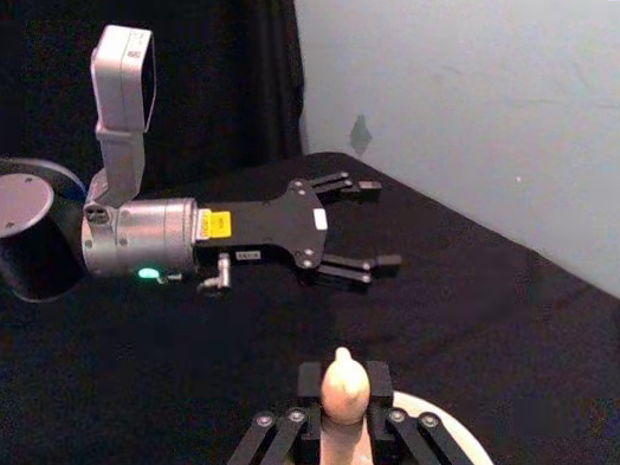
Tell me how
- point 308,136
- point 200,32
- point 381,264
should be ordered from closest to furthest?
point 381,264
point 200,32
point 308,136

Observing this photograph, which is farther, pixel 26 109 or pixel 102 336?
pixel 26 109

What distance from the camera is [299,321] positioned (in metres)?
0.461

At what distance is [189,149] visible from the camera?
0.926 metres

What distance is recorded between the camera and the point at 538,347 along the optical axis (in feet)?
1.294

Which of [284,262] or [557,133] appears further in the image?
[557,133]

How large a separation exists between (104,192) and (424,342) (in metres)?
0.288

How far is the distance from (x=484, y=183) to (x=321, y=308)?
263mm

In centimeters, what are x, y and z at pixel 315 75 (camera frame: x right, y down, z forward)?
(1.0, -29.6, 87.3)

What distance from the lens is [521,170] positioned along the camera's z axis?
0.513 m

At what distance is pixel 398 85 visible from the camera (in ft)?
2.180

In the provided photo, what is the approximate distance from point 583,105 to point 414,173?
28.4 centimetres

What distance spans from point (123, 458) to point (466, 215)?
476mm

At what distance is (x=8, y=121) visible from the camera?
0.776m

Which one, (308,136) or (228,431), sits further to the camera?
(308,136)

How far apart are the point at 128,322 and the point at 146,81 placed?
0.311 m

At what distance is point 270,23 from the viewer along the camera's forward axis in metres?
0.858

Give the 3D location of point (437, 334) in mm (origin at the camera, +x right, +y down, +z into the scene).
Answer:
(116, 93, 421)

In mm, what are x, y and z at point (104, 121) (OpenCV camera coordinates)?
(-106, -58, 242)

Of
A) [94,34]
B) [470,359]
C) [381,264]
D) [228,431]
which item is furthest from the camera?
[94,34]

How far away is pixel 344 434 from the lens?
14.9 cm

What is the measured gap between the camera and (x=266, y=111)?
0.923 meters

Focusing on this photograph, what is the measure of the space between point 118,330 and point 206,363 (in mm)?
110
